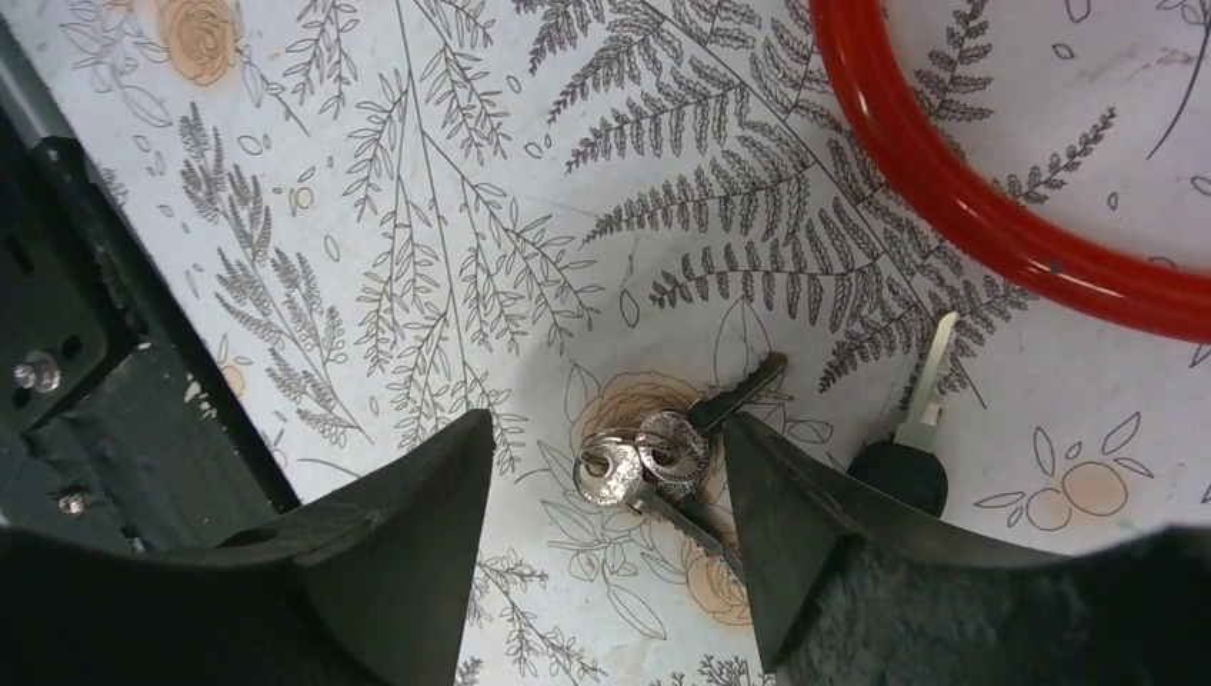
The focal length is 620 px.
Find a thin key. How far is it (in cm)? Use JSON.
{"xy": [717, 408], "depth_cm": 15.1}
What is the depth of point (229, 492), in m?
0.206
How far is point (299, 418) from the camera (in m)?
0.192
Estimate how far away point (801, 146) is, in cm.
13.7
